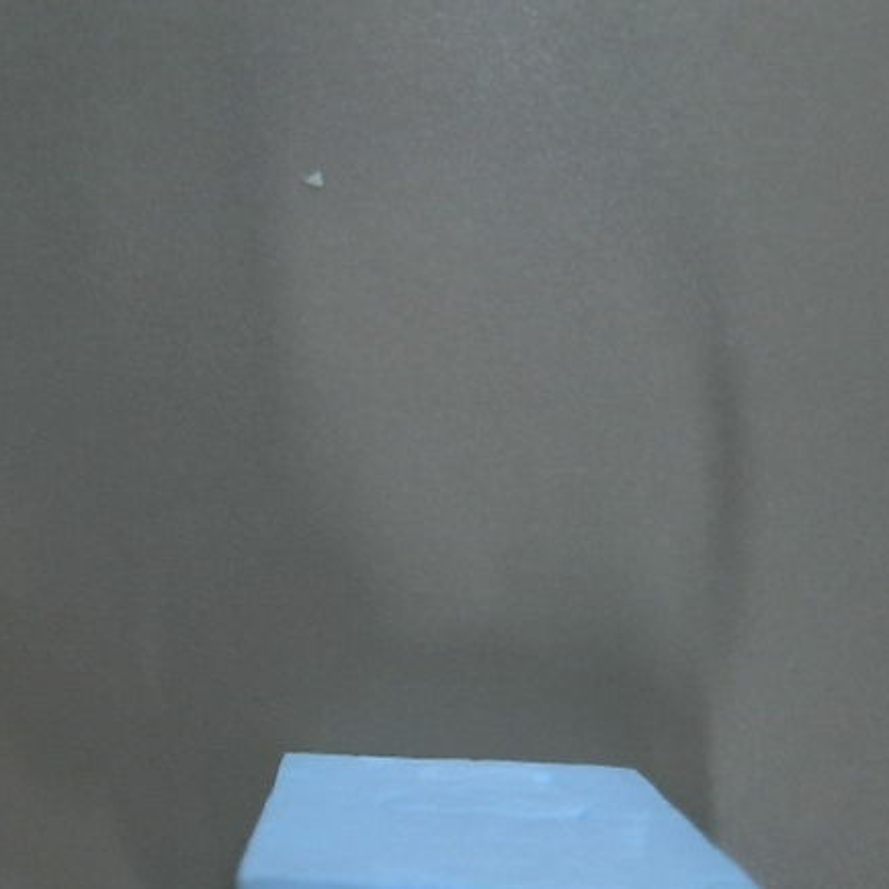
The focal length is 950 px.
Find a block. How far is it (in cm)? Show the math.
Pixel: (388, 869)
Edge pixels: (240, 868), (740, 868)
Size in the image = 740 - 240 = 500 px
Physical size ≈ 6.1 cm
Distance from the camera = focal length * physical size / size in the image = 950 * 6.1 / 500 = 11.6 cm
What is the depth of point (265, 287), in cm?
16.9
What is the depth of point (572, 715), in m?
0.17
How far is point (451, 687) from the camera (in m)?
0.17
